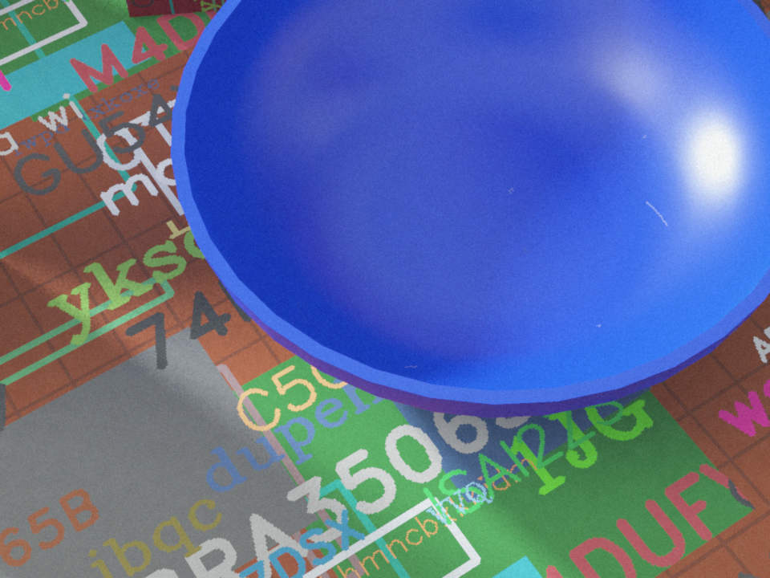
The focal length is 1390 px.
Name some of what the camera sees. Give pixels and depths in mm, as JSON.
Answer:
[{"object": "bowl", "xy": [484, 189], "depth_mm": 344}]

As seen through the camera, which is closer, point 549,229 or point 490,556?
point 490,556

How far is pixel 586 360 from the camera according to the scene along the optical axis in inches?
12.23

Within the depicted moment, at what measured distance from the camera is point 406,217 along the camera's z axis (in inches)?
13.39

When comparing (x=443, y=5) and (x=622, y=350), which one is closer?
(x=622, y=350)

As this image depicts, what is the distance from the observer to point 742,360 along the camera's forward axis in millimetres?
322

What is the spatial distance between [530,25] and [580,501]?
128mm

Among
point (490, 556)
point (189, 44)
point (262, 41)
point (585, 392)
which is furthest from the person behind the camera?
point (189, 44)

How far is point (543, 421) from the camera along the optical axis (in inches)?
12.38

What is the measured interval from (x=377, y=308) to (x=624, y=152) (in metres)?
0.077

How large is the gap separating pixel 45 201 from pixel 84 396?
0.058 m

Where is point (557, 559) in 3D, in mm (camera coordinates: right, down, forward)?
(37, 58, 297)

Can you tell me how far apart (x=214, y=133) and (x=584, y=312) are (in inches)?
3.79

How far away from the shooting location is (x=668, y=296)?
32.0cm

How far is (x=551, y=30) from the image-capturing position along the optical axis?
360 mm

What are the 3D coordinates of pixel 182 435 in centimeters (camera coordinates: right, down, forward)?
(-4.6, 3.3, 31.4)

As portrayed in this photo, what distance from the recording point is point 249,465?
1.015 feet

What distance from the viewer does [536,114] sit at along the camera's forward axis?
0.357 meters
